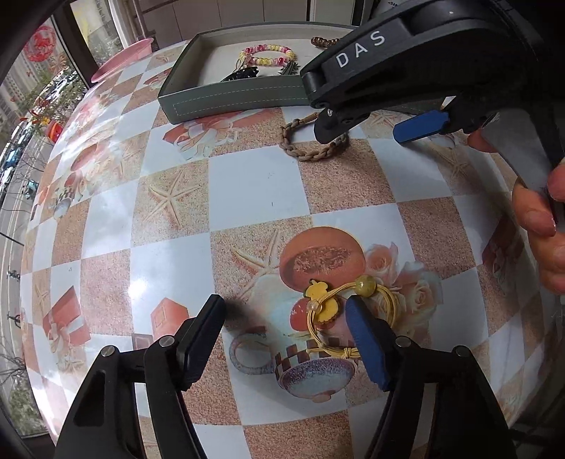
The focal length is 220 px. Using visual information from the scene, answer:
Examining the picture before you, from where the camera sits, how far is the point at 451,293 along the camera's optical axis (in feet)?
0.399

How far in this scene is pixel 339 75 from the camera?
0.198ft

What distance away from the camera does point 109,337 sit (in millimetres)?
111

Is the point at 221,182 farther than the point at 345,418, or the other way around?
the point at 221,182

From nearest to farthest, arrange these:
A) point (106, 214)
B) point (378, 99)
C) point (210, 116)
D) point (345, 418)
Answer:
point (378, 99)
point (345, 418)
point (106, 214)
point (210, 116)

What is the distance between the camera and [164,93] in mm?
143

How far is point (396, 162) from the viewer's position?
0.156 metres

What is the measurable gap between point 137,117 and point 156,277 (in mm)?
196

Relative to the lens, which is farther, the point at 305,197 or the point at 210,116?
the point at 210,116

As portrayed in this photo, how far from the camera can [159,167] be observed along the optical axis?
0.505 feet

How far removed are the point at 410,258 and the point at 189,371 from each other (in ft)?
0.466

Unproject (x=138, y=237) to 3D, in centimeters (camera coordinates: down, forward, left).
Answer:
(-0.3, 13.5, 10.7)

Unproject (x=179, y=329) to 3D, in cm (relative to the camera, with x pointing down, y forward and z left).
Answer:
(3.8, 8.1, 4.6)

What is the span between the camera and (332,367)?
110 millimetres

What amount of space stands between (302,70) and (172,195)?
124 mm

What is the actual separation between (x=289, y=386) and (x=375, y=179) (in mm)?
153

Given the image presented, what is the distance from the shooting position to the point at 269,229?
0.137 m
